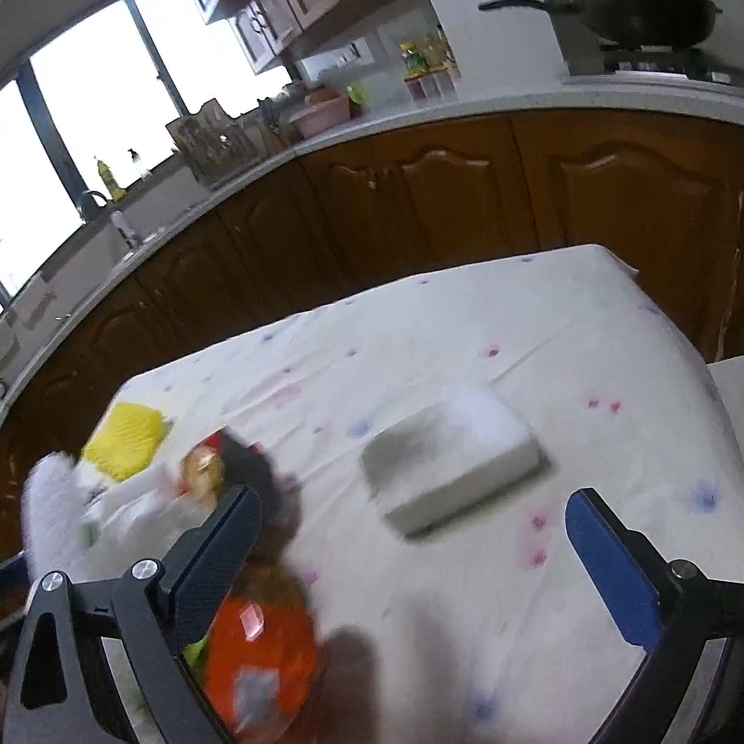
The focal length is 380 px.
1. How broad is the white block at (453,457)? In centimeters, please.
Looks like 5.2 cm.
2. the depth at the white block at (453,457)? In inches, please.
Looks like 6.7 in.
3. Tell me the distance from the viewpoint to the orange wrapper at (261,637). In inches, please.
Maybe 4.4 in.
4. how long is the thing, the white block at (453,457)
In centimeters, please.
7.7 cm, roughly.
